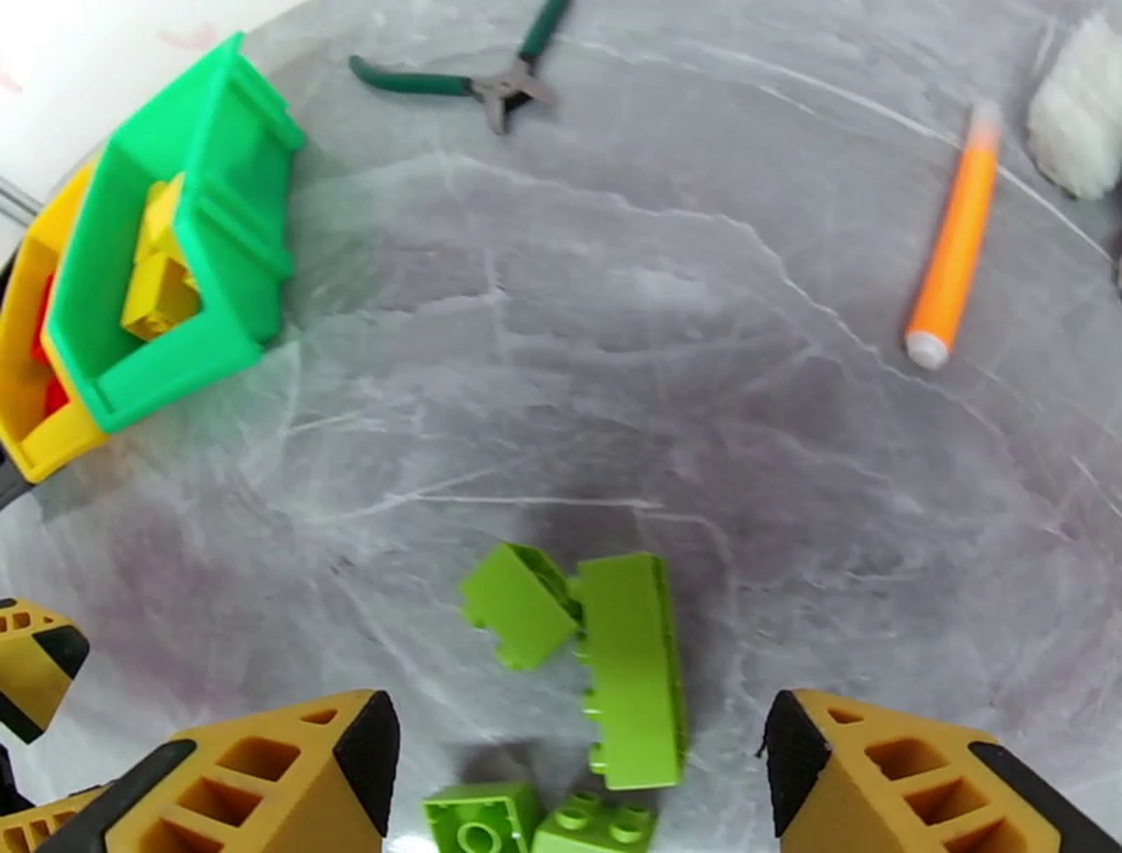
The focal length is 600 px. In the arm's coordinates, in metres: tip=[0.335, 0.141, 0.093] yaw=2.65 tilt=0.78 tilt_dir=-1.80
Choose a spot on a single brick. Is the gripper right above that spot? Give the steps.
Single brick: pixel (634, 681)
Going straight down, the gripper lands at: (638, 679)
Gap right in the picture ~ -0.001 m
Gap up in the picture ~ 0.000 m
Picture right, in the arm's axes = (cos(yaw), sin(yaw)) = (cos(2.65), sin(2.65)) = (-0.882, 0.472)
Picture up, in the arm's axes = (-sin(yaw), cos(yaw)) = (-0.472, -0.882)
Move = gap right * picture right + gap up * picture up = -0.001 * (-0.882, 0.472) + 0.000 * (-0.472, -0.882) = (0.001, 0.000) m
New position = tip + move = (0.335, 0.141) + (0.001, 0.000) = (0.336, 0.141) m
Length of the move = sqrt(0.001**2 + 0.000**2) = 0.001 m
Lined up (within 0.02 m)? 0.001 < 0.02, so yes
